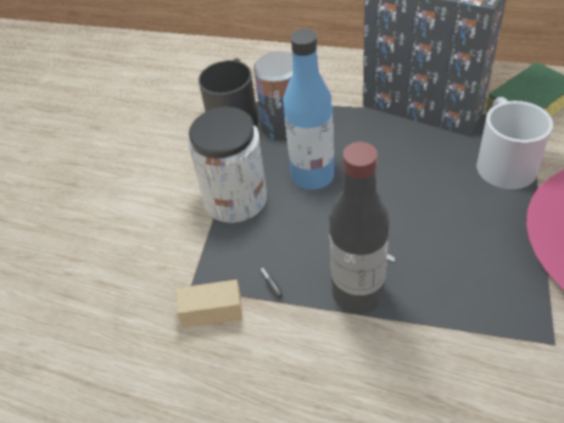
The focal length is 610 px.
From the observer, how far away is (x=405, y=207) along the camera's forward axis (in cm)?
81.2

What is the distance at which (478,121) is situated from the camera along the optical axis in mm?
898

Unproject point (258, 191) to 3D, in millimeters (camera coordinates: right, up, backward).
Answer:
(-31, 26, -793)

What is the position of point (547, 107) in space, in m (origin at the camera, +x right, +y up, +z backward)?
(0.361, 0.144, -0.868)

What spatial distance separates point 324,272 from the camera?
2.487ft

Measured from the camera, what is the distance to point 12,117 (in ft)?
3.277

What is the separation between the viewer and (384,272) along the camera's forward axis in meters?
0.682

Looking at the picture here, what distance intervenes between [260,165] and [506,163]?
12.01 inches

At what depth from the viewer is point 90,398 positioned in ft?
2.218

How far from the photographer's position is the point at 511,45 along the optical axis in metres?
1.129

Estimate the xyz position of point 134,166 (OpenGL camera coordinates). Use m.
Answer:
(-0.223, 0.068, -0.900)

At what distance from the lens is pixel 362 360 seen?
68.6cm

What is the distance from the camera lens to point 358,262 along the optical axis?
25.24 inches
